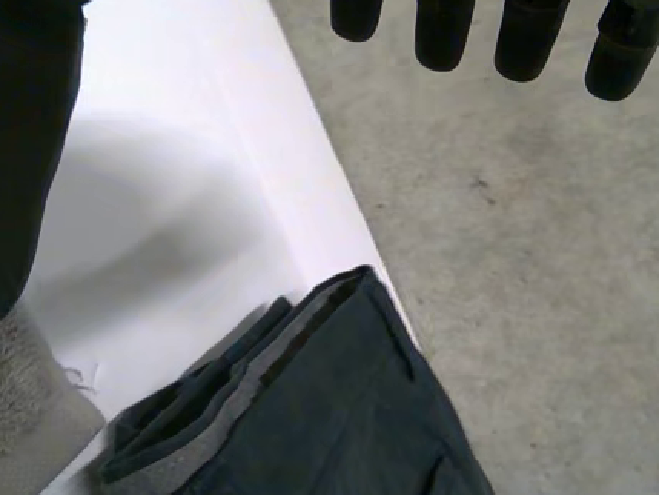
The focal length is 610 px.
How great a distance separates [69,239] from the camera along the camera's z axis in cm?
22.4

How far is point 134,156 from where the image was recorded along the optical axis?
10.84 inches

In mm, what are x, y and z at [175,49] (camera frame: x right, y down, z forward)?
(-86, -111, 347)

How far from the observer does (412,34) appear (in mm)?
507

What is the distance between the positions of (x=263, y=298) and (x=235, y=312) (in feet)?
0.11

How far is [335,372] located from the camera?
23.5 centimetres

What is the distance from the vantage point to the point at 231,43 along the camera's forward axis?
16.65 inches

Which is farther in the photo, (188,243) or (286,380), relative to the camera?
(188,243)

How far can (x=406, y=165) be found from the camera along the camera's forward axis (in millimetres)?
537

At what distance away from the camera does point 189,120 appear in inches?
13.02

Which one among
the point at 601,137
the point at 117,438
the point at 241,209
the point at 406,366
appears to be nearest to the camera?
the point at 117,438

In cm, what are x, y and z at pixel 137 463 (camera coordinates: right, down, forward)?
(-5.4, 6.1, 16.8)

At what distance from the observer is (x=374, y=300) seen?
0.28 m

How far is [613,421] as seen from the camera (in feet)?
1.78

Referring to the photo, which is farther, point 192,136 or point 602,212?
point 602,212

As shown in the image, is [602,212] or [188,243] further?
[602,212]

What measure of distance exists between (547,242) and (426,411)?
279 millimetres

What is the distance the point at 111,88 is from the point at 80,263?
0.312 feet

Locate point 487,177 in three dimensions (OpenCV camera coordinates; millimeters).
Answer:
(135, -59, 519)

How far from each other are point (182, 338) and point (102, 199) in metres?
0.07

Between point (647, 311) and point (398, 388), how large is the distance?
1.090 ft

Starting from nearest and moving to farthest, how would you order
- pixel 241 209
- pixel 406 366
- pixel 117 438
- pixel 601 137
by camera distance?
pixel 117 438, pixel 406 366, pixel 241 209, pixel 601 137

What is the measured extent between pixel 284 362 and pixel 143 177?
0.12 metres
